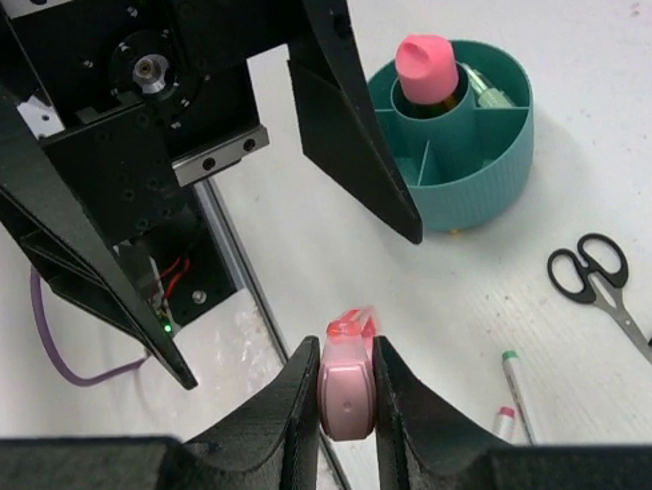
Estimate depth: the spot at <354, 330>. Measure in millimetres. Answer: 148 millimetres
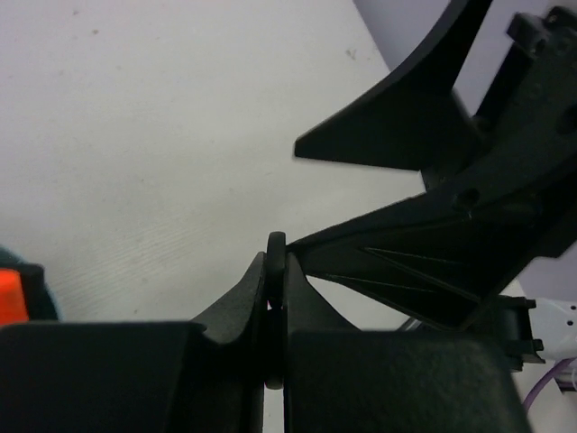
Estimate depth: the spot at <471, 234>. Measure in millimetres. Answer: 126 millimetres
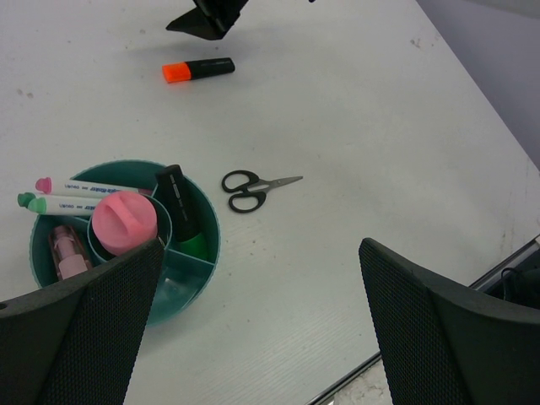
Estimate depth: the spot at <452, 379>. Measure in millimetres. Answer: 79 millimetres
